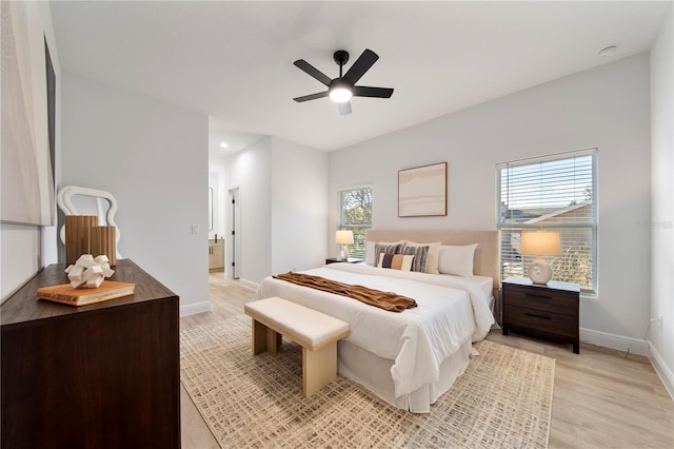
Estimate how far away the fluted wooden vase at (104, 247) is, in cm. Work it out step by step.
Endpoints: (110, 225), (110, 265)
True span ≈ 25.8 cm
Span in pixels = 265 − 225 = 40 px
Focal length ≈ 260 px
Distance from the camera = focal length × true span / span in pixels = 260 × 25.8 / 40 = 167.7 cm
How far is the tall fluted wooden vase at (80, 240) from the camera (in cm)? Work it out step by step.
Endpoints: (73, 214), (73, 264)
True span ≈ 30.4 cm
Span in pixels = 264 − 214 = 50 px
Distance from the camera = focal length × true span / span in pixels = 260 × 30.4 / 50 = 158.1 cm
